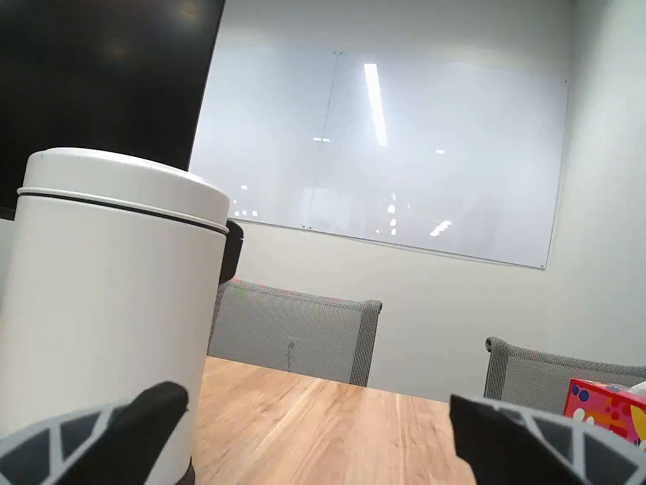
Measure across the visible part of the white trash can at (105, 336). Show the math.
Real size ≈ 15.3 cm
Opposite edges: (1, 316), (205, 356)
Apparent size = √((205 − 1)² + (356 − 316)²) = 208 px
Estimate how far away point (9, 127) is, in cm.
46.1
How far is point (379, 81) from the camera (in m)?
2.58
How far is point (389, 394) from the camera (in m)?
0.83
